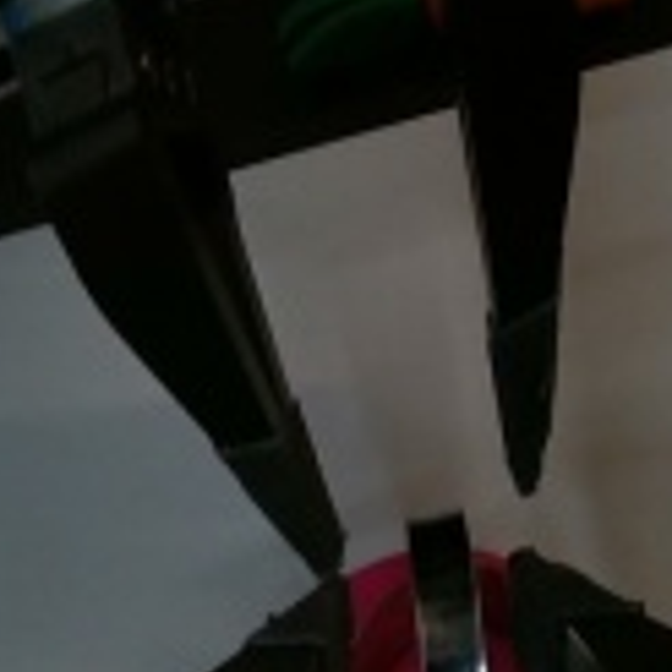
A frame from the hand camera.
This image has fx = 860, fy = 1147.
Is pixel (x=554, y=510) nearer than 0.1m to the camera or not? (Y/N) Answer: N
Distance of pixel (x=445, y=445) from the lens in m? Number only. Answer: 0.247
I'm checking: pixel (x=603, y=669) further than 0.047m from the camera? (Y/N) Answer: Y
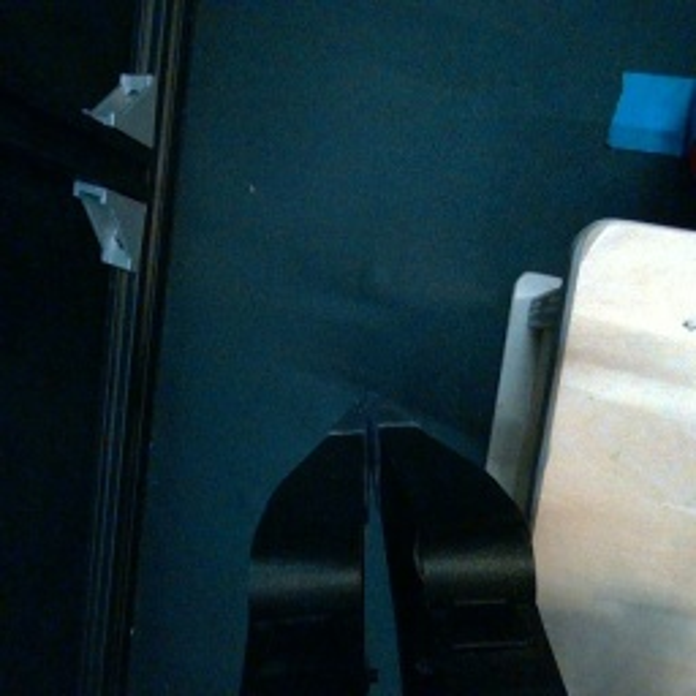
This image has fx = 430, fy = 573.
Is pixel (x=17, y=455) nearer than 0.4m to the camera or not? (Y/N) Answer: Y
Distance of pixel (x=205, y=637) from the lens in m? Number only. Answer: 0.240
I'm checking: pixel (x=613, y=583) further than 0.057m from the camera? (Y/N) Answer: Y
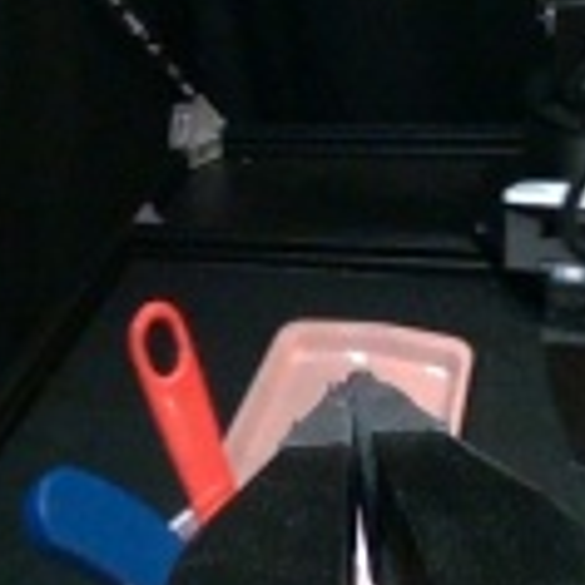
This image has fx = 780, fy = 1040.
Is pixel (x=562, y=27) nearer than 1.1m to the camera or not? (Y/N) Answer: Y
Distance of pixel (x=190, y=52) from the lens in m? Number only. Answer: 0.791
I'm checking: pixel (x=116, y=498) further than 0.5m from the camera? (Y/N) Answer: N
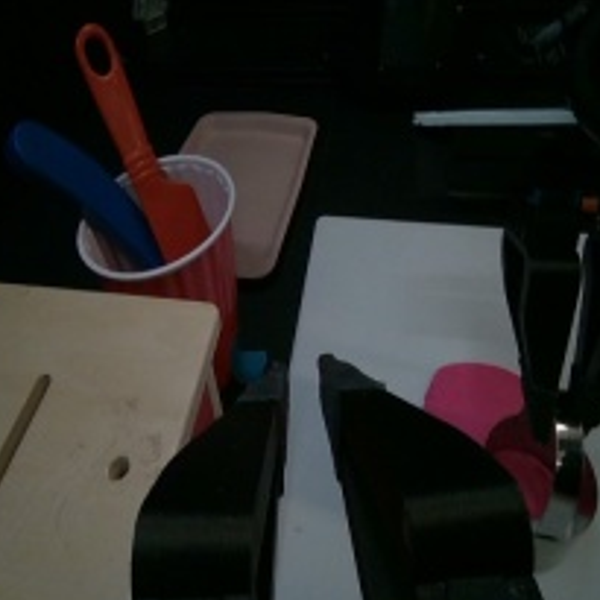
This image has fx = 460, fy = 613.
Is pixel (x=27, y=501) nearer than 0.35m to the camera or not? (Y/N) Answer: Y
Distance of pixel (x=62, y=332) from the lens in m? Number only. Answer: 0.221
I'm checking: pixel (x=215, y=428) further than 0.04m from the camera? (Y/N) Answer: Y
